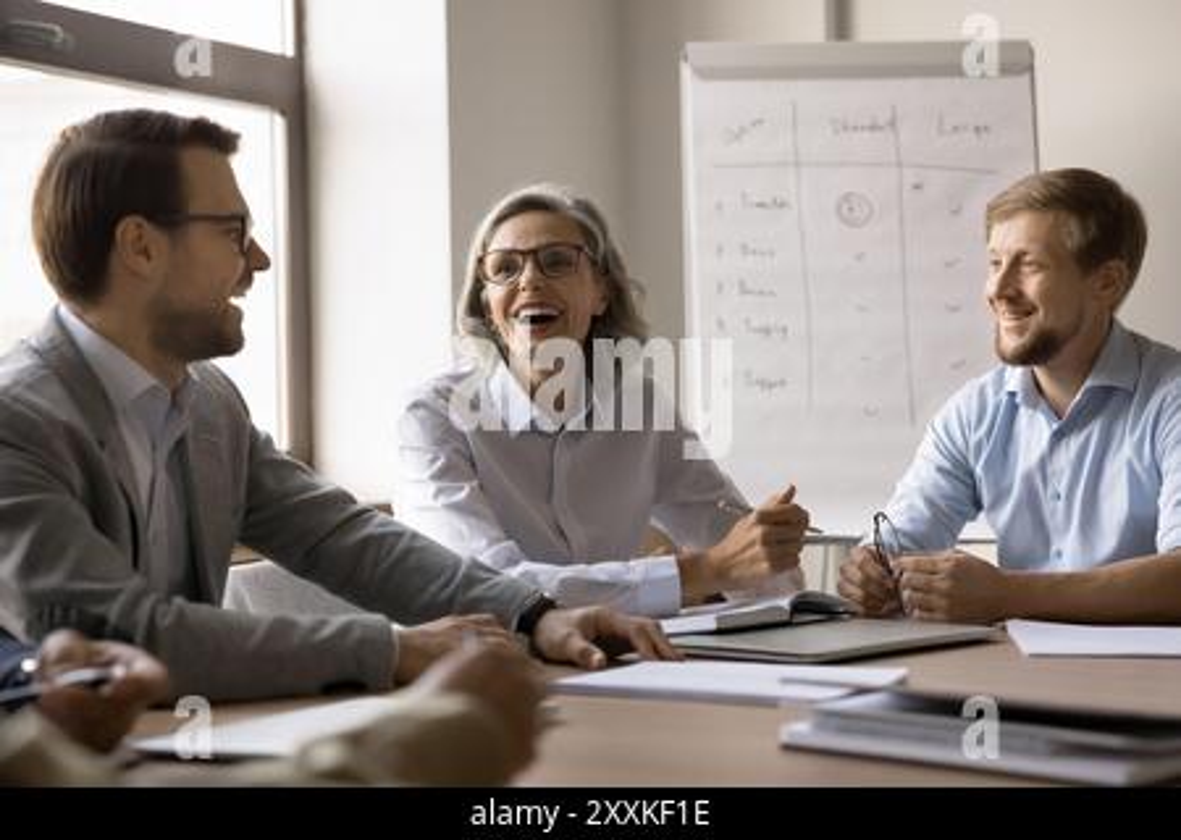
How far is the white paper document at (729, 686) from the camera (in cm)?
172.4
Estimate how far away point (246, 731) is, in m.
1.398
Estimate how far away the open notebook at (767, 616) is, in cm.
222.2
